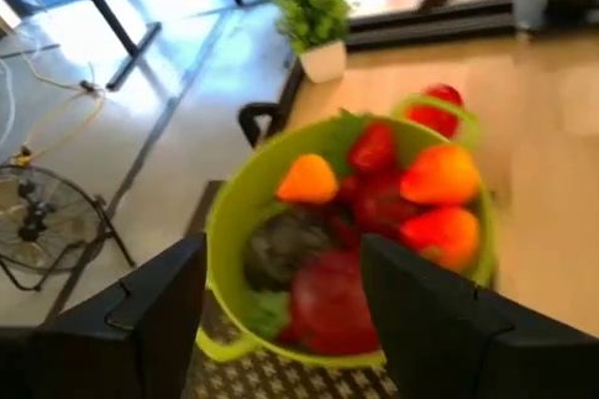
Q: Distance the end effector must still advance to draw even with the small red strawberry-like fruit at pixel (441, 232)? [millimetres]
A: 75 millimetres
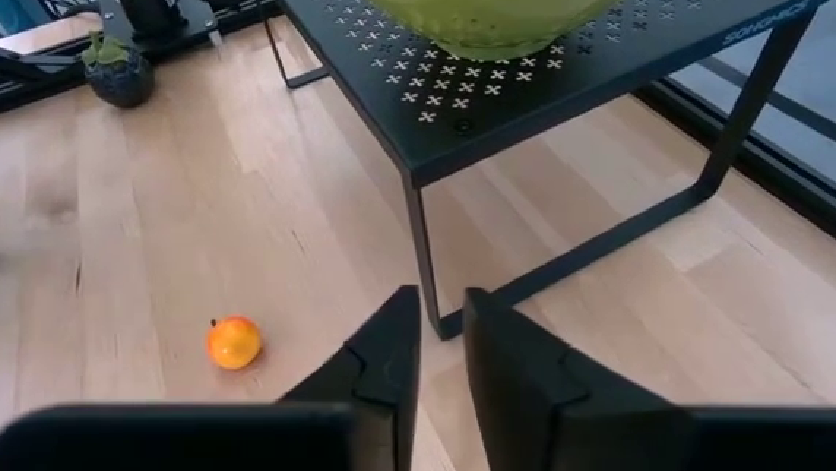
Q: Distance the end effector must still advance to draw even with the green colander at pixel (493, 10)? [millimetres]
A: 78 millimetres
